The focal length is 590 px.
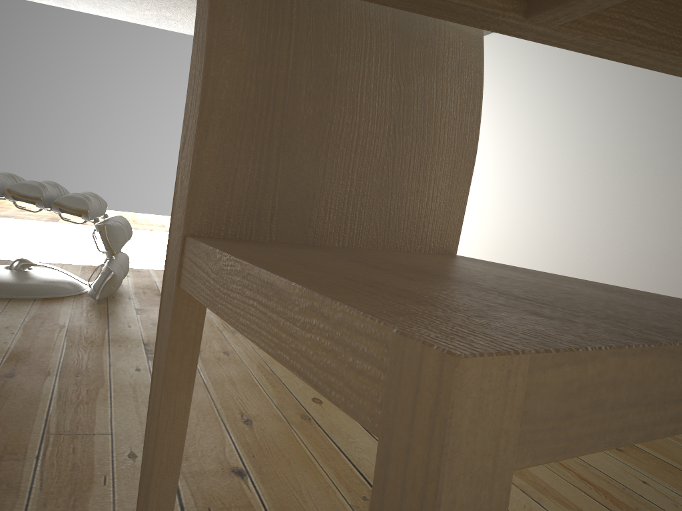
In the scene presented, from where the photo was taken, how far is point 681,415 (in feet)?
1.00

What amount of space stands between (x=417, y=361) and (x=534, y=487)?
1025 millimetres

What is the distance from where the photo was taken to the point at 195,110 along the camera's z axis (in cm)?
55

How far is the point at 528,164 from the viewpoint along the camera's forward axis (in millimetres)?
5552

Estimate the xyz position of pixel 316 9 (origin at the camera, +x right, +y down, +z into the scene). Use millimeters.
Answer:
(-25, -231, 597)

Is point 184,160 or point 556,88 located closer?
point 184,160

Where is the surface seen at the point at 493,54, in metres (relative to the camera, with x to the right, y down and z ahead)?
(1.61, -1.94, 6.23)

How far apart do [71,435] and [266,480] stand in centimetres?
38

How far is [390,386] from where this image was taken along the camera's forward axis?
0.24m

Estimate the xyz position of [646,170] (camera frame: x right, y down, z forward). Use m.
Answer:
(2.24, -0.49, 4.33)

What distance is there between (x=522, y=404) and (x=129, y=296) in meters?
2.36

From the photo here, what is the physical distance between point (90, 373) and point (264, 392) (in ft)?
1.39

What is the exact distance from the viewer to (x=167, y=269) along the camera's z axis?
59 cm

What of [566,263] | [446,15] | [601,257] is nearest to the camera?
[446,15]

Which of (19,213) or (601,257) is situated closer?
(601,257)

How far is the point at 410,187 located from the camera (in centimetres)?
68

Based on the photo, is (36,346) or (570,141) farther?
(570,141)

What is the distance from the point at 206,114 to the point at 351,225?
0.20 meters

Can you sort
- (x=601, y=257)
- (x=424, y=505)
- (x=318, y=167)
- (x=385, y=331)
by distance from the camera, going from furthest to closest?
(x=601, y=257)
(x=318, y=167)
(x=385, y=331)
(x=424, y=505)

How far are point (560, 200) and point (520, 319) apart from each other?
515cm

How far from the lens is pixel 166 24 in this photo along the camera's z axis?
754 centimetres

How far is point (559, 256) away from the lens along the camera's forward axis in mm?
5067

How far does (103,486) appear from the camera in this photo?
92cm
